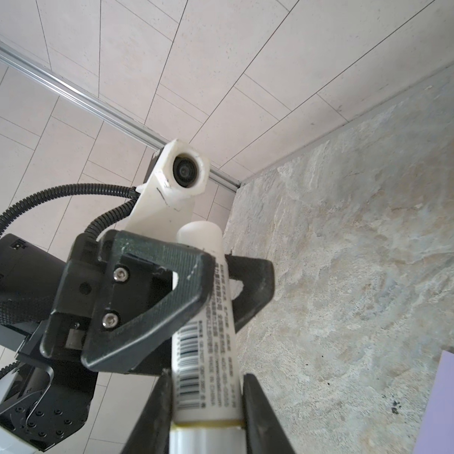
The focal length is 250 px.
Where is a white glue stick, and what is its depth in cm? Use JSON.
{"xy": [208, 424], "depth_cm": 7.4}
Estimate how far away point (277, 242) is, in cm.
52.3
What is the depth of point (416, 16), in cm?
31.9
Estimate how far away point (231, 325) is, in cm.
9.3
